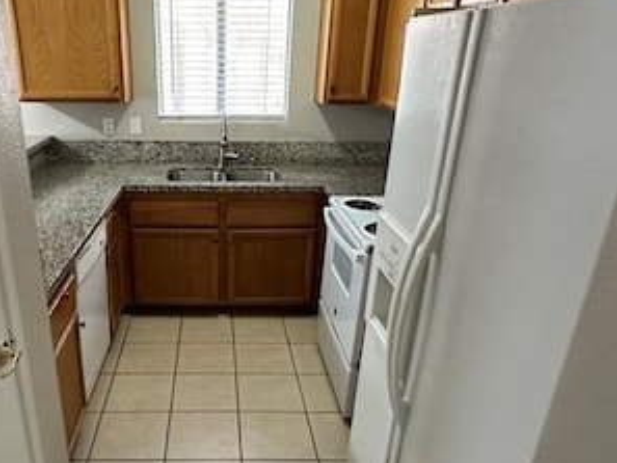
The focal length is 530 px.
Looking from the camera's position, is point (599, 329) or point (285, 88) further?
point (285, 88)

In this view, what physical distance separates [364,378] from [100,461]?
1208mm

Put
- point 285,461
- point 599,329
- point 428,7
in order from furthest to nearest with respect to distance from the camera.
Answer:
point 428,7, point 285,461, point 599,329

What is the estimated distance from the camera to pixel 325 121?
3776 mm

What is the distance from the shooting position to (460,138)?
3.88 ft

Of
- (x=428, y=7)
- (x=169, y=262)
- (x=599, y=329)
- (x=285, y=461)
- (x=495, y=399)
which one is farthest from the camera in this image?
(x=169, y=262)

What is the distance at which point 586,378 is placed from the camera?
2.45 ft

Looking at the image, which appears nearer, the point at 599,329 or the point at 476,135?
the point at 599,329

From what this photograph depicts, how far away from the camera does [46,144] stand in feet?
11.2

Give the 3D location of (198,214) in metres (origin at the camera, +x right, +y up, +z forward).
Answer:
(-0.70, 0.09, 3.15)

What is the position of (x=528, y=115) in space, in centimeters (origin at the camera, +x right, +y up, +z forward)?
(35, 18, 97)

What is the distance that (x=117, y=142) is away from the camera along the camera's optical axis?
11.7 feet

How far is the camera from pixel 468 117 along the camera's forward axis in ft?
3.81

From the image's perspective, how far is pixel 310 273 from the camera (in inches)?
133

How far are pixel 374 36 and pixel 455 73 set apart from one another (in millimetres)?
2264

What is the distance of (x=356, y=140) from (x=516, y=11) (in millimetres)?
2805

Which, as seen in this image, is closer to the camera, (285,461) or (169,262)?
(285,461)

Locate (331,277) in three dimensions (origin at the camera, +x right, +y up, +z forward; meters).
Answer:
(0.09, -0.25, 2.79)

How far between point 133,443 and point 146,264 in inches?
49.6

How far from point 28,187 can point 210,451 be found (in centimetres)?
141

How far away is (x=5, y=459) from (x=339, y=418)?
168 cm

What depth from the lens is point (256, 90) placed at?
3674mm

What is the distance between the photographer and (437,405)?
122cm
